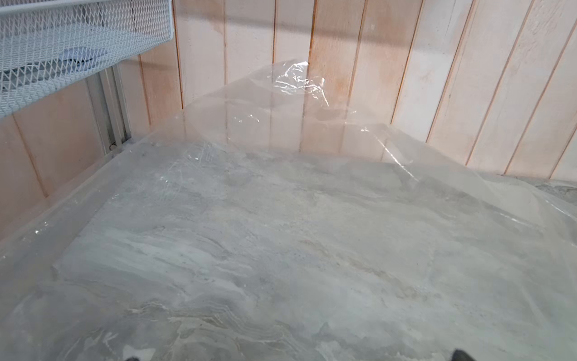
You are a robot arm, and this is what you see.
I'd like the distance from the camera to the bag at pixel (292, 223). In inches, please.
Approximately 12.7 in.
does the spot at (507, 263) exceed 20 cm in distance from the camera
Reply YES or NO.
YES
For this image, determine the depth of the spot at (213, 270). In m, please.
The spot at (213, 270) sits about 0.265 m away.
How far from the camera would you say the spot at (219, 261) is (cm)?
The spot at (219, 261) sits about 27.4 cm away.
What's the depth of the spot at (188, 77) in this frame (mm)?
Close to 461 mm.
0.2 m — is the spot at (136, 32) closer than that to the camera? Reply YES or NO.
NO
